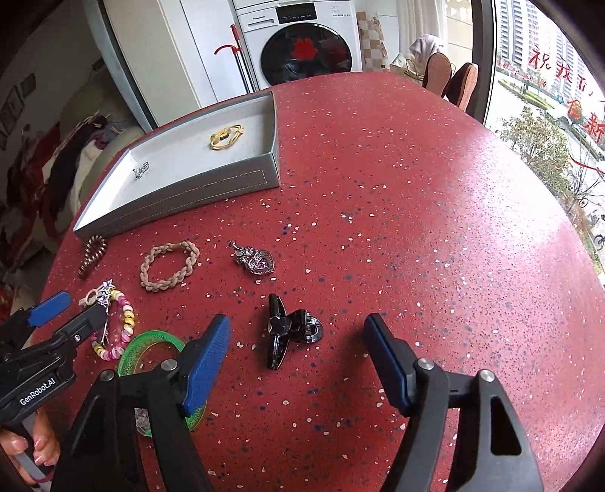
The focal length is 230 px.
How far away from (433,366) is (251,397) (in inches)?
3.77

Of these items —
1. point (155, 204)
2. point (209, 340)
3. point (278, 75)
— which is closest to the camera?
point (209, 340)

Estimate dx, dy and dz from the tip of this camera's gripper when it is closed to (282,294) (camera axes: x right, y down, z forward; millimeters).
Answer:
(-10, -14, 16)

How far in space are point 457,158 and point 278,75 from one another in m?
1.23

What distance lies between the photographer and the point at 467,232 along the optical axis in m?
0.14

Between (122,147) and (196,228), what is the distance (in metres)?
1.02

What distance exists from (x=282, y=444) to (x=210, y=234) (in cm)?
16.4

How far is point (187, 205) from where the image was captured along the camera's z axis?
205mm

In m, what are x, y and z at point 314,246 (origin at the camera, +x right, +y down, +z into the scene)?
(0.012, -0.008, 0.160)

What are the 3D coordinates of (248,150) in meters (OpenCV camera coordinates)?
(-0.055, -0.126, 0.247)

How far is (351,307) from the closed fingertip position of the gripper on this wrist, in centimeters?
3.2

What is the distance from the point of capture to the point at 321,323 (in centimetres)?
12.9

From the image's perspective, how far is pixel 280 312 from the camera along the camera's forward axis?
13.2 cm

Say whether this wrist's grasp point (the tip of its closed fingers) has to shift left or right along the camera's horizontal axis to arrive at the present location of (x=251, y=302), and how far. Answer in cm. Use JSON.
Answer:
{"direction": "left", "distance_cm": 2.9}

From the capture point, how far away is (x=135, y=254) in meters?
0.20

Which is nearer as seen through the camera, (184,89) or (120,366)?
(120,366)

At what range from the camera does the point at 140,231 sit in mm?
215

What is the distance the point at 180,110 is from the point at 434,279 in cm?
121.7

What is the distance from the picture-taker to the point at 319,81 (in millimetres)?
390

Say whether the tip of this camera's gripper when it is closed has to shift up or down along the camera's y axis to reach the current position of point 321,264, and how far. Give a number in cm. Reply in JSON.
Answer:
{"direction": "up", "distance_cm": 3.3}

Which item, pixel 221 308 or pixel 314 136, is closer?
pixel 221 308

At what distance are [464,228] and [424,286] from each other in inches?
2.58

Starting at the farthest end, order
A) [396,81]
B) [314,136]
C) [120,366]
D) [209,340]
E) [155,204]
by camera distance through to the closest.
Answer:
[396,81] > [314,136] > [155,204] > [120,366] > [209,340]

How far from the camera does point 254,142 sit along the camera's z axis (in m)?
0.26

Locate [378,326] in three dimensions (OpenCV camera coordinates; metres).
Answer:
(0.038, 0.031, 0.099)

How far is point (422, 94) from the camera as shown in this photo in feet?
0.97

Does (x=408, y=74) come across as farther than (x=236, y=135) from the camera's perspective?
Yes
